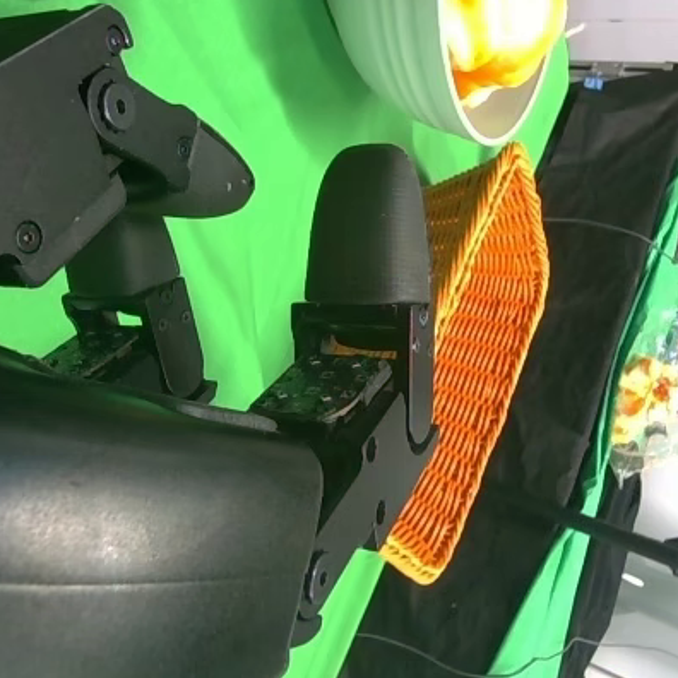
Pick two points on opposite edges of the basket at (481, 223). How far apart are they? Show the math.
Actual size ≈ 30.2 cm
Edges: (447, 562), (496, 157)
Apparent size = √((496 − 447)² + (562 − 157)²) = 408 px
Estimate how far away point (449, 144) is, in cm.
56.6
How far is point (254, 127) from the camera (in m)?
0.350
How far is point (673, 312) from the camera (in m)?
1.059
